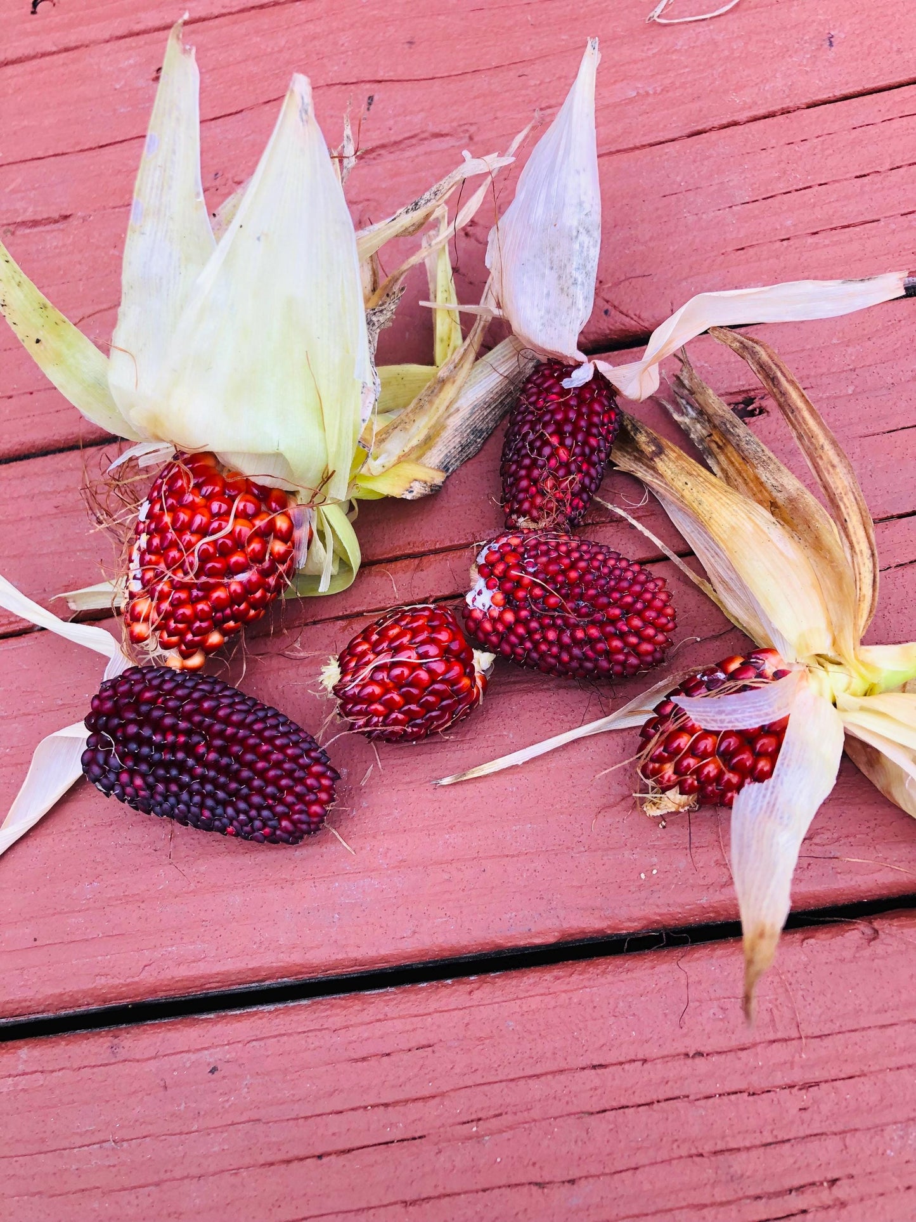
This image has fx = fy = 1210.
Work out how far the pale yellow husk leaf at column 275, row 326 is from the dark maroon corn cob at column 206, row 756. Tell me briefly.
Straight line: 4.1 in.

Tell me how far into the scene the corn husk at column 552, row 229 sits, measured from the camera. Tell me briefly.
Its depth is about 12.0 in.

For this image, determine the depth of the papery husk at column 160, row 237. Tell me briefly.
Roughly 11.4 in from the viewpoint.

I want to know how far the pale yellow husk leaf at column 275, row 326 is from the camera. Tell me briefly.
It's about 11.1 in away.

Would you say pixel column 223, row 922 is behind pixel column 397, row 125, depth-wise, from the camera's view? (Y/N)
N

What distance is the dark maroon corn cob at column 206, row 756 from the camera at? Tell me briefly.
About 11.5 in from the camera.

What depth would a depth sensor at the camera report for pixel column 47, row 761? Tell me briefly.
Roughly 13.0 in from the viewpoint.

